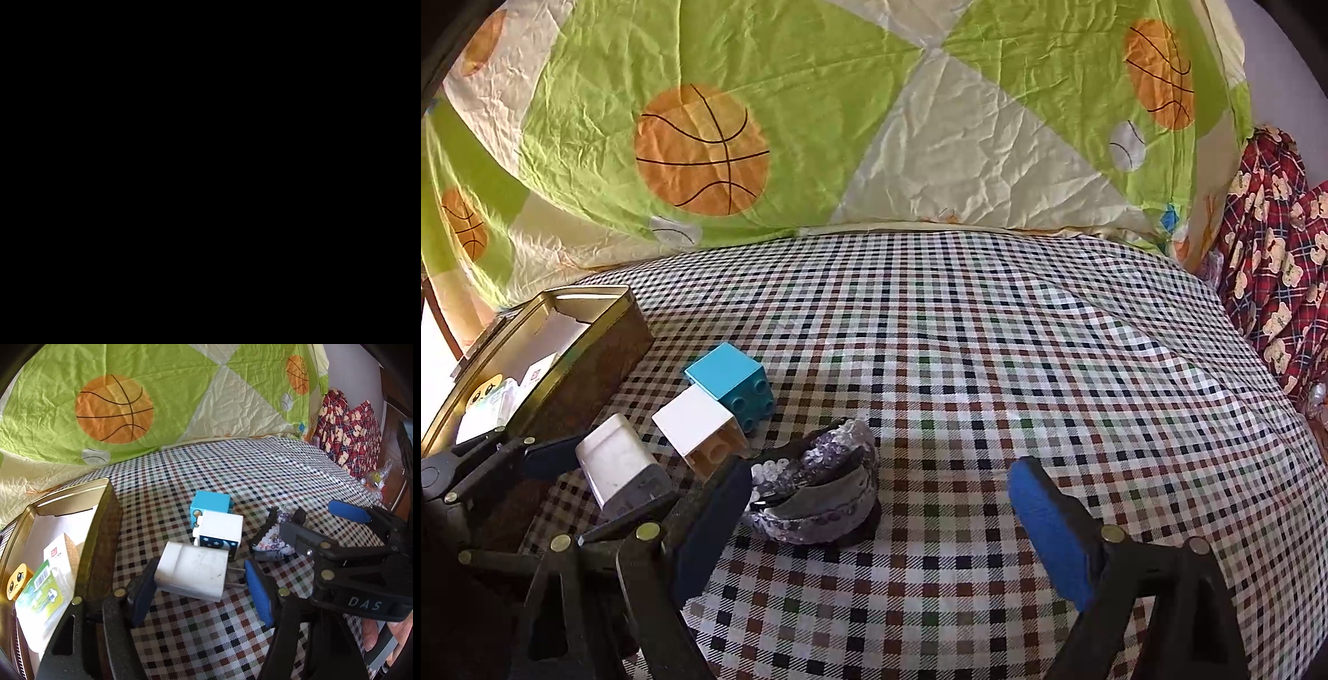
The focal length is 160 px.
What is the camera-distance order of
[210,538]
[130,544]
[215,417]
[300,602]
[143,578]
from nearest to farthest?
1. [300,602]
2. [143,578]
3. [210,538]
4. [130,544]
5. [215,417]

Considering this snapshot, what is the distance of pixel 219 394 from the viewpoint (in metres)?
0.272

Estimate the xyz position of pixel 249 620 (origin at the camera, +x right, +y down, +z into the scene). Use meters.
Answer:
(0.039, 0.082, 0.106)

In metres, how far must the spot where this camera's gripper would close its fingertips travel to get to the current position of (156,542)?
0.060

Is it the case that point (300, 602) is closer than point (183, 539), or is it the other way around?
point (300, 602)

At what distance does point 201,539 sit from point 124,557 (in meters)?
0.086

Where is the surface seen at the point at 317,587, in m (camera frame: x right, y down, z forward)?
(0.054, 0.031, 0.054)

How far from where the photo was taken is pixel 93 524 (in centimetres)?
11.5

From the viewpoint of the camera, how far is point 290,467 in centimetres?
29.0

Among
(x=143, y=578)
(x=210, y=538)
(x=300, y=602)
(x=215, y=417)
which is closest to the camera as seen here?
(x=300, y=602)

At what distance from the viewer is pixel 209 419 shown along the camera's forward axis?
0.313 metres

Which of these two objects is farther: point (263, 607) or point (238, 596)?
point (238, 596)

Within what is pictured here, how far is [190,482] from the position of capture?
244 millimetres

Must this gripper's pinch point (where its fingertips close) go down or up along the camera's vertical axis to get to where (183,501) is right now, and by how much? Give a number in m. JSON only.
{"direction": "up", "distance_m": 0.061}

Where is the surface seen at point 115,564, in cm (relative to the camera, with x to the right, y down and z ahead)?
(-9.0, 4.6, 14.4)

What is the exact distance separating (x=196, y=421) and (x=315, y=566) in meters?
0.351

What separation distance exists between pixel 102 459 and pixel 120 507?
7.36 inches

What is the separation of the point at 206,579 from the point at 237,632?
0.185 feet

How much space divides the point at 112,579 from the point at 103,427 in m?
0.272

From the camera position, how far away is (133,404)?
0.219 meters

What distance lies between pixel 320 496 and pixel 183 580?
0.269 m

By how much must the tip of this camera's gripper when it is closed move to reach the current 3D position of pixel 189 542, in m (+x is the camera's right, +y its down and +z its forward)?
(-0.013, -0.012, 0.034)

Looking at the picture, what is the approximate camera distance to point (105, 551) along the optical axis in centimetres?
12.9

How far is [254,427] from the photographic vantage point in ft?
1.214

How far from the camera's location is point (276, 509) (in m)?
0.160

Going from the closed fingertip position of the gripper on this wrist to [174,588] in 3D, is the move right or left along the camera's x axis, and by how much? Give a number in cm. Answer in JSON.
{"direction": "left", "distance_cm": 1.7}
